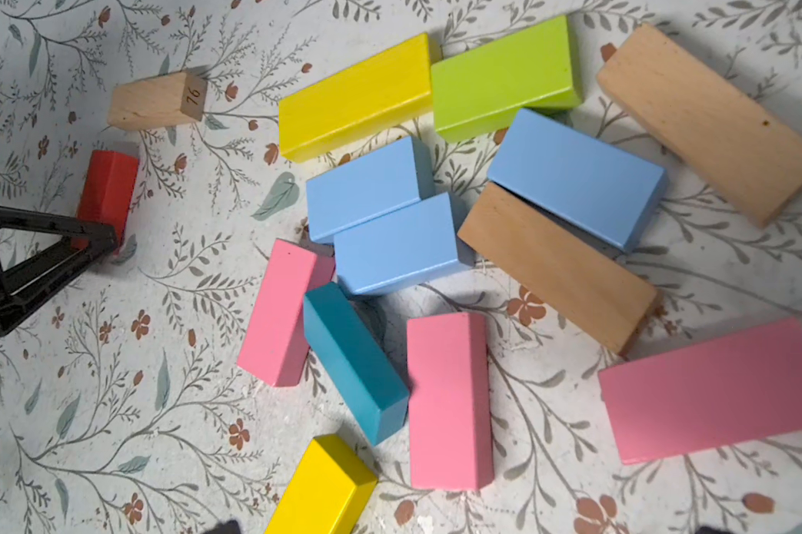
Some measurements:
The teal block seen at (356, 369) lies at roughly 199 mm from the camera.
Based on the photo, the length of the green block seen at (503, 76) is estimated at 61 mm.
The real-world width of the green block seen at (503, 76) is close to 32 mm.
Seen from the camera, the yellow block seen at (356, 94) lies at a depth of 242 mm.
